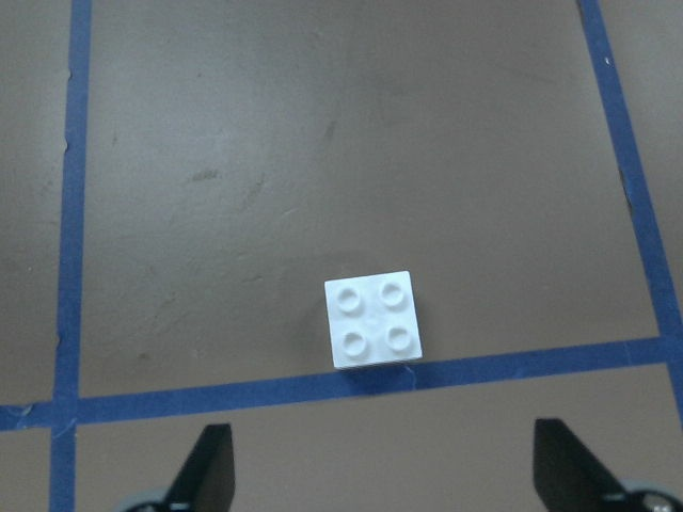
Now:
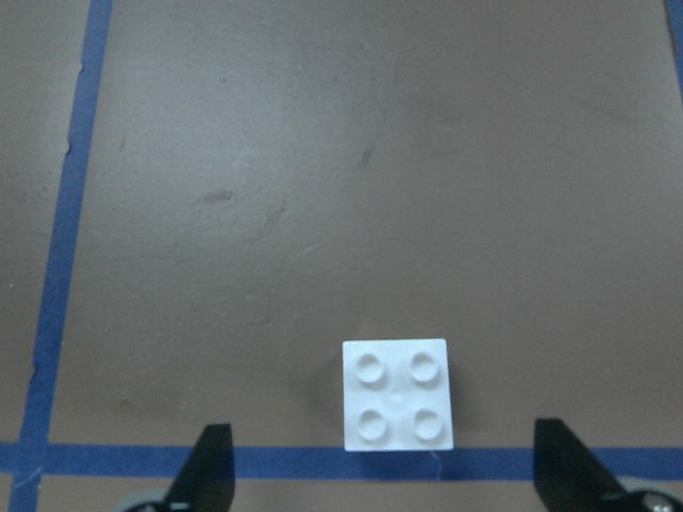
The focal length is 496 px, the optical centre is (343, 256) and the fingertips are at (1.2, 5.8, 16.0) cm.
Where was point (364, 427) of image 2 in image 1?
[348, 347]
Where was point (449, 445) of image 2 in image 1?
[419, 354]
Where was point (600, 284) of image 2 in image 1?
[534, 218]
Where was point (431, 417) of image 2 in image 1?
[402, 333]
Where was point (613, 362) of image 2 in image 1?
[550, 279]
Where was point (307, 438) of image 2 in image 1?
[303, 368]
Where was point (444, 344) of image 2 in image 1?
[408, 274]
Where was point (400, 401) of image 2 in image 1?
[376, 323]
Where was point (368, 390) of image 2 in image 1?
[349, 318]
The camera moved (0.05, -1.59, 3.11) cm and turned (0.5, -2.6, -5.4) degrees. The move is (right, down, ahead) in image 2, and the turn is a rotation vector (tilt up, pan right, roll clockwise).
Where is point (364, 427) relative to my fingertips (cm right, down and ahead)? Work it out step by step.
Match in image 1: (348, 347)
Lens distortion: small
Corrected for the turn = (348, 347) rotated by (-0.5, 2.6, 5.4) degrees = (362, 353)
Parallax in y = 353 - 427 = -74 px
Pixels from centre = 353 - 256 = 97 px
Depth = (focal length * move down - pixels from centre * move ahead) / parallax = (496 * (-1.59) - 97 * 3.11) / (-74) = (-788.64 - 301.67) / (-74) = -1090.31 / (-74) = 14.7 cm
Right of the camera = (x - centre x) * depth / focal length = (364 - 343) * 14.7 / 496 = 0.6 cm
Down from the camera = (y - centre y) * depth / focal length = (427 - 256) * 14.7 / 496 = 5.1 cm
From the fingertips = (right, down, depth) - fingertips = (0.6, 5.1, 14.7) - (1.2, 5.8, 16.0) = (-0.6, -0.7, -1.3) cm
Would the fingertips close on that exact spot? yes
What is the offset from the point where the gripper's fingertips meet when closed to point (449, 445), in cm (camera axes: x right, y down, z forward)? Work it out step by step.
Match in image 1: (419, 354)
Lens distortion: small
Corrected for the turn = (419, 354) rotated by (-0.5, 2.6, 5.4) degrees = (432, 367)
Parallax in y = 367 - 445 = -78 px
Pixels from centre = 367 - 256 = 111 px
Depth = (focal length * move down - pixels from centre * move ahead) / parallax = (496 * (-1.59) - 111 * 3.11) / (-78) = (-788.64 - 345.21) / (-78) = -1133.85 / (-78) = 14.5 cm
Right of the camera = (x - centre x) * depth / focal length = (449 - 343) * 14.5 / 496 = 3.1 cm
Down from the camera = (y - centre y) * depth / focal length = (445 - 256) * 14.5 / 496 = 5.5 cm
From the fingertips = (right, down, depth) - fingertips = (3.1, 5.5, 14.5) - (1.2, 5.8, 16.0) = (1.9, -0.3, -1.5) cm
Would the fingertips close on that exact spot? yes
